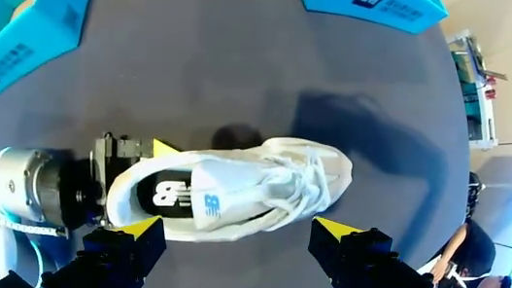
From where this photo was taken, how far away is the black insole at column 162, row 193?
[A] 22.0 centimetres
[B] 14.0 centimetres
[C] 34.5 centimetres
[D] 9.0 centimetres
A
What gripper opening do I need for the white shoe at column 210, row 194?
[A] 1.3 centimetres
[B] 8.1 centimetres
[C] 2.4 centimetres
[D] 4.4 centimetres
B
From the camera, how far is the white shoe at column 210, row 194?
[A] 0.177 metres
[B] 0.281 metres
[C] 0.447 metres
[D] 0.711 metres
A
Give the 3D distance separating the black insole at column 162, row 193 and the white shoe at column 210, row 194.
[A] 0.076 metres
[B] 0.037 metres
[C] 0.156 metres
A
